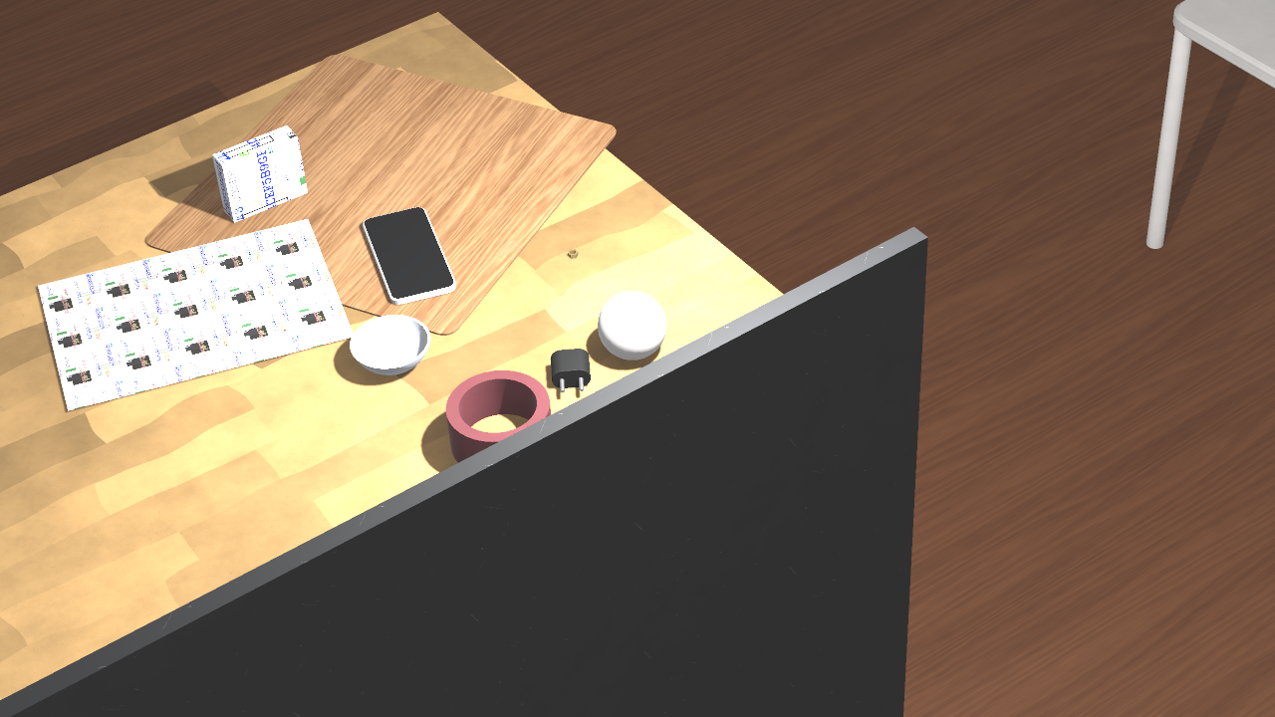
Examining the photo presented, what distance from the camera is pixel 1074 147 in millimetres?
4034

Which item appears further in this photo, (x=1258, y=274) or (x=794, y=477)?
(x=1258, y=274)

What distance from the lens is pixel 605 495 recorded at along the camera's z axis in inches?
80.78

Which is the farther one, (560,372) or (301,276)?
(301,276)

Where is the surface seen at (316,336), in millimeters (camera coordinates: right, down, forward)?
(-332, -23, 2368)

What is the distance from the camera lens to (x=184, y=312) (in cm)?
240.6

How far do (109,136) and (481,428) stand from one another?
84.57 inches

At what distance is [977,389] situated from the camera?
11.764 feet

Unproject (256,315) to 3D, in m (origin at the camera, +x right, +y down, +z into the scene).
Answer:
(-0.399, -0.045, 2.397)

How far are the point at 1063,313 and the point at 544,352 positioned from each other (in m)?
1.58

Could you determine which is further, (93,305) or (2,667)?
(93,305)

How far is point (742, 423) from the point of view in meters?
2.12

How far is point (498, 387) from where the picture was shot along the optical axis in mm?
2248

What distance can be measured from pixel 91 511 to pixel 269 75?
2.23m

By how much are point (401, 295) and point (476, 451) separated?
277 mm

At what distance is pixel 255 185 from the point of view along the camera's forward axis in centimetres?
250.1

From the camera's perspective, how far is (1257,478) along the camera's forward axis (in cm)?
341.6
